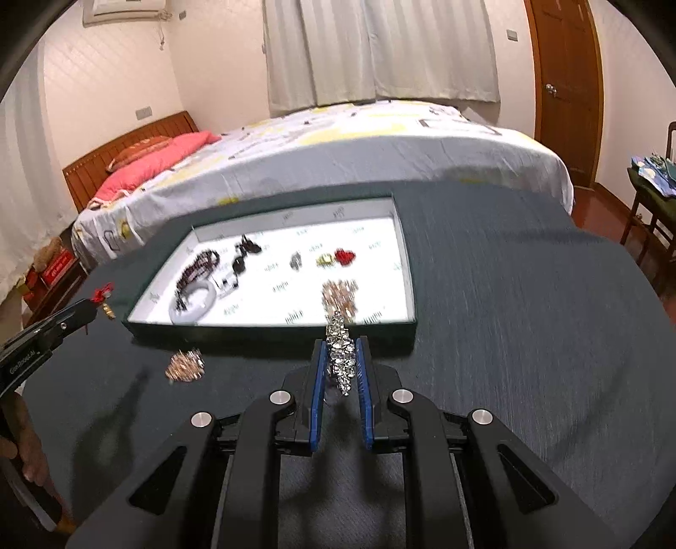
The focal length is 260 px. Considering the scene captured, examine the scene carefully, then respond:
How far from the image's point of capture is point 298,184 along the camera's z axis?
0.539 meters

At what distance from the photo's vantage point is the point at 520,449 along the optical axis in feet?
0.157

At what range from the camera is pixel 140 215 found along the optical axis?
674 millimetres

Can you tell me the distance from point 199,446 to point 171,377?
201 mm

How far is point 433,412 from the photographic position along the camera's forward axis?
0.069 metres

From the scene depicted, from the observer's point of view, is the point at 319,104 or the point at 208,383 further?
the point at 319,104

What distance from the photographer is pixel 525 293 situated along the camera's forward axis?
0.683 feet

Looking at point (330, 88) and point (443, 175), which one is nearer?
point (443, 175)

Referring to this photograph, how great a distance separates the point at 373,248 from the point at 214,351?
7.98 inches

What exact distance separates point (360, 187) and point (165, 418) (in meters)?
0.480

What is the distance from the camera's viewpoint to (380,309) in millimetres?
227

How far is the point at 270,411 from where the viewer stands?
0.070 m

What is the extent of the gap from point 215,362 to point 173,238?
0.381 meters

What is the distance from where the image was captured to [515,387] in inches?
5.86

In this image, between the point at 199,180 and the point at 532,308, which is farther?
the point at 199,180

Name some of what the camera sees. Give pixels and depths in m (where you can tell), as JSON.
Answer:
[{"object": "pale bangle", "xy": [192, 301]}, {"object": "dark green cloth-covered table", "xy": [506, 317], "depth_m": 0.195}]

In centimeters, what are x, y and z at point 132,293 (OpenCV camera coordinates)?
(-34.8, 1.7, 32.5)

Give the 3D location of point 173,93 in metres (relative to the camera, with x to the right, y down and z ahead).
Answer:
(-1.488, -1.672, 1.439)
